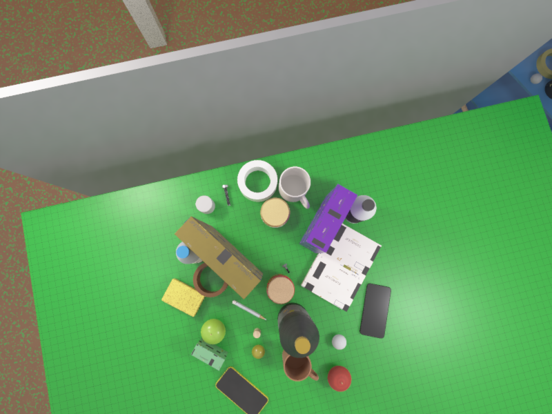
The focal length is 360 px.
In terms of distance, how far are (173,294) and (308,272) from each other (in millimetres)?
383

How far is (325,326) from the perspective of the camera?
102.5 cm

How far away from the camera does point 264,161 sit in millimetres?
1035

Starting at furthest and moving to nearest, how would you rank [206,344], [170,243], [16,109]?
[170,243] → [206,344] → [16,109]

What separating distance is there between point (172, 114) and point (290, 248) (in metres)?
0.494

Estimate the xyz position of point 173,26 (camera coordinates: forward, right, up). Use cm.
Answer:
(190.0, -54.0, 95.1)

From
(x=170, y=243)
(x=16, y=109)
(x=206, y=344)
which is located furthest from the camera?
(x=170, y=243)

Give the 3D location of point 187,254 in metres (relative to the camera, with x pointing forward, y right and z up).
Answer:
(0.864, -0.213, -0.115)

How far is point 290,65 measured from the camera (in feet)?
2.769

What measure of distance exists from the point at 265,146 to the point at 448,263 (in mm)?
777

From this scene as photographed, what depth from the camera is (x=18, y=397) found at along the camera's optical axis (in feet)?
5.417

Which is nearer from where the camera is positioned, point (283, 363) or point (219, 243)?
point (219, 243)

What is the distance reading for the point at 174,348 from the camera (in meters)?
1.011

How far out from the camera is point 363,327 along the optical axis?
1019mm

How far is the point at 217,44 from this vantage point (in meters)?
0.724

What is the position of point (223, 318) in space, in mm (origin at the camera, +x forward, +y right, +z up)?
(1023, -150, -316)

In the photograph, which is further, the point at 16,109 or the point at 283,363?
the point at 283,363

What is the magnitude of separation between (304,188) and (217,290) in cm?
38.9

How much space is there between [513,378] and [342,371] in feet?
1.623

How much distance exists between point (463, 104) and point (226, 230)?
3.768 ft

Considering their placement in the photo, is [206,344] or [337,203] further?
[206,344]

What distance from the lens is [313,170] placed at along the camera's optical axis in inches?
42.66

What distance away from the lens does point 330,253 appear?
1031mm
